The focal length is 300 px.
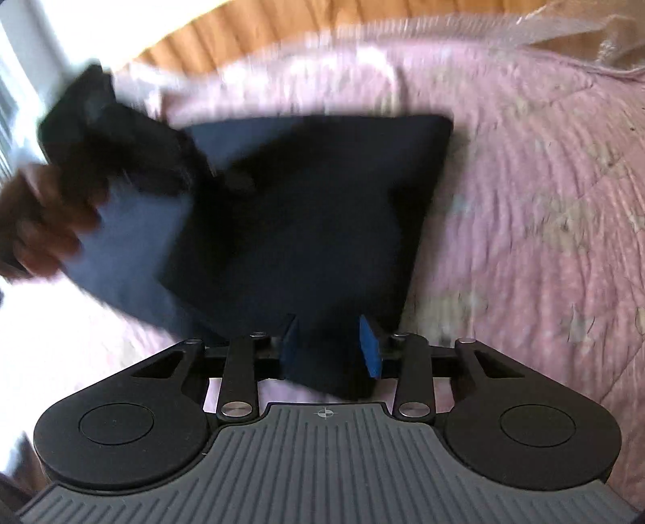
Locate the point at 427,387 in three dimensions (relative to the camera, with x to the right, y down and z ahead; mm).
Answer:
(24, 31, 67)

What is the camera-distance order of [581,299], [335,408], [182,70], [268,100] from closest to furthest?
[335,408] < [581,299] < [268,100] < [182,70]

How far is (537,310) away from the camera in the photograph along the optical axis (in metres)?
0.164

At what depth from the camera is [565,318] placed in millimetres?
153

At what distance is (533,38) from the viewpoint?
0.336 m

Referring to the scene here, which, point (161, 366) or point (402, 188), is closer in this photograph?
point (161, 366)

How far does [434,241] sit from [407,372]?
16.0 cm

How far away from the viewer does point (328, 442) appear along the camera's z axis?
2.00 inches

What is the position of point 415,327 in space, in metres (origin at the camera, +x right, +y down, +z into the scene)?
(0.054, 0.042, 0.184)

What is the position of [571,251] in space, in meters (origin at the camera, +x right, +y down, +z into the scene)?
(0.180, -0.006, 0.175)

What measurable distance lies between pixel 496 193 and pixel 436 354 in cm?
19.4

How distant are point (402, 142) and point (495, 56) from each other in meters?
0.344

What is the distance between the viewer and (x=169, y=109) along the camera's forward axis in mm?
615

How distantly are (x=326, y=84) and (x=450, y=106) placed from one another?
0.213m

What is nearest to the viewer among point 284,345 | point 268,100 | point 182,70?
point 284,345

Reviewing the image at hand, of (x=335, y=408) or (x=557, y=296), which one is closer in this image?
(x=335, y=408)

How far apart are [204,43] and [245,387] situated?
0.749m

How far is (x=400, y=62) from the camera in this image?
410 mm

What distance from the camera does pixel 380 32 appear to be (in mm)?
447

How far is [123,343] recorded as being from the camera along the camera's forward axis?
0.760 feet

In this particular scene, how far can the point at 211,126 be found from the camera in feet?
1.358

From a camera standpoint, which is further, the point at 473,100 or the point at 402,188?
the point at 473,100

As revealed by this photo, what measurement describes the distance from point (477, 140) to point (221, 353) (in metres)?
0.297
